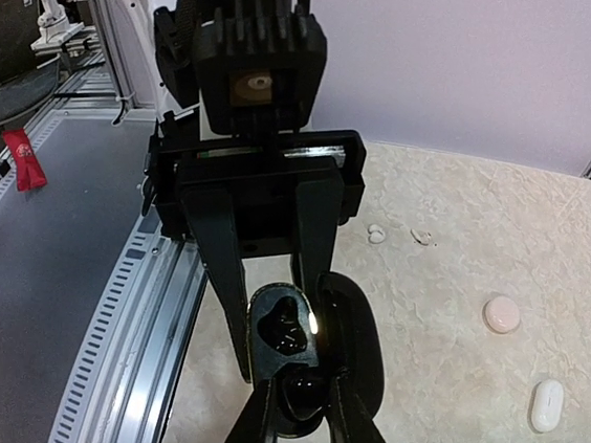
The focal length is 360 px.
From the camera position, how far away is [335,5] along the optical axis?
472 millimetres

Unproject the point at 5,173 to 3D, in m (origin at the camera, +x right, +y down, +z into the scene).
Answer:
(-0.599, -0.094, 0.565)

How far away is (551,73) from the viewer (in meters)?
0.47

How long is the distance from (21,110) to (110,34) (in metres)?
1.30

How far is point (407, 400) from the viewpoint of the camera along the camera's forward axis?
0.35 m

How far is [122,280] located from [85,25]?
3.612ft

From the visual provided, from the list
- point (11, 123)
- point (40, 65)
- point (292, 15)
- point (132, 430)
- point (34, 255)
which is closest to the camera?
point (292, 15)

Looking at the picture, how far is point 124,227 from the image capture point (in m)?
0.49

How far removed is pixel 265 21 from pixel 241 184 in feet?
0.26

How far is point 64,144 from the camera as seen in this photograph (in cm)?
61.6

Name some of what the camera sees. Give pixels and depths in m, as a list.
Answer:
- glossy black charging case (281, 327): 0.113 m
- white capsule-shaped case (546, 405): 0.303 m

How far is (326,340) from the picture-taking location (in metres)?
0.11

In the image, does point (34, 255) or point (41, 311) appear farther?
point (34, 255)

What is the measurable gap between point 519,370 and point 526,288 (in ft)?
0.40

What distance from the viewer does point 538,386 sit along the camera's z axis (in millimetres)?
331

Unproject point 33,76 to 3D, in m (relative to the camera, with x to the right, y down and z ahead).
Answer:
(-1.477, -0.796, 1.513)

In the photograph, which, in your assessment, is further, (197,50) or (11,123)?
(11,123)

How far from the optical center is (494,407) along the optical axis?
0.33 m
